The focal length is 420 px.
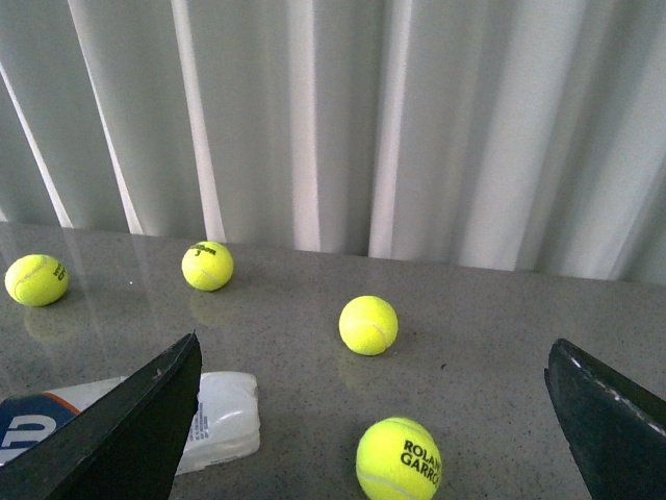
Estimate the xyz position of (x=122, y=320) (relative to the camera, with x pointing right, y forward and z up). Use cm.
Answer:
(-27.1, 52.9, -8.4)

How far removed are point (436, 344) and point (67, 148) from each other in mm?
643

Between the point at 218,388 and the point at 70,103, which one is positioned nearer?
the point at 218,388

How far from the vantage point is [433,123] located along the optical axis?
1.848ft

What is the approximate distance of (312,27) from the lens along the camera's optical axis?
50.3 cm

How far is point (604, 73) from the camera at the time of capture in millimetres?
528

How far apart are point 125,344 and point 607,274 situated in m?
0.704

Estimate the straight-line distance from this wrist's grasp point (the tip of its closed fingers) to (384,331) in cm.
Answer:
36.4

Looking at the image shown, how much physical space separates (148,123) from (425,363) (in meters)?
0.528

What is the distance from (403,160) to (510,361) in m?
0.296

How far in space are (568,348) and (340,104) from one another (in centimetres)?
52.8

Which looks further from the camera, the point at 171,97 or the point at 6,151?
the point at 6,151

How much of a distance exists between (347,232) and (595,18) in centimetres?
42.9

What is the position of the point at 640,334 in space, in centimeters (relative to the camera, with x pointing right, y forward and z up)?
(39.6, 52.9, -10.3)

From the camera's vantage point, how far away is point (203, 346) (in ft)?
1.610

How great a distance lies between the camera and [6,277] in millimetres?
520

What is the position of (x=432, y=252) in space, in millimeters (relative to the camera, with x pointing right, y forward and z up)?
(164, 689, 4)

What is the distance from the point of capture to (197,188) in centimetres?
69.4

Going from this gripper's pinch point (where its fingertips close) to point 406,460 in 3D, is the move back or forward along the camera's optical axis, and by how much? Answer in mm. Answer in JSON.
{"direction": "forward", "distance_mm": 200}

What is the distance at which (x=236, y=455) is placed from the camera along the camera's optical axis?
0.361 m

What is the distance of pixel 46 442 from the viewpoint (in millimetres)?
65

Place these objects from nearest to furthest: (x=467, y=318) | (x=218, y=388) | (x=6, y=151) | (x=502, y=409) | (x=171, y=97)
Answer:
(x=218, y=388)
(x=502, y=409)
(x=467, y=318)
(x=171, y=97)
(x=6, y=151)

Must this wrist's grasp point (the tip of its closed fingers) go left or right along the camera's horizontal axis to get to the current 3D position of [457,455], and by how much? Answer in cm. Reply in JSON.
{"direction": "right", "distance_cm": 10.5}

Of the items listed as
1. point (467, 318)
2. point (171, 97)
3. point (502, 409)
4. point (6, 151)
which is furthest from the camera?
point (6, 151)

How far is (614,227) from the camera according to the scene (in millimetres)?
606

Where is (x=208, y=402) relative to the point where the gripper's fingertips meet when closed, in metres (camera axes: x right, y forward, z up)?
(-0.113, 0.249, -0.102)

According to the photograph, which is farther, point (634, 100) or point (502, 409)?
point (634, 100)
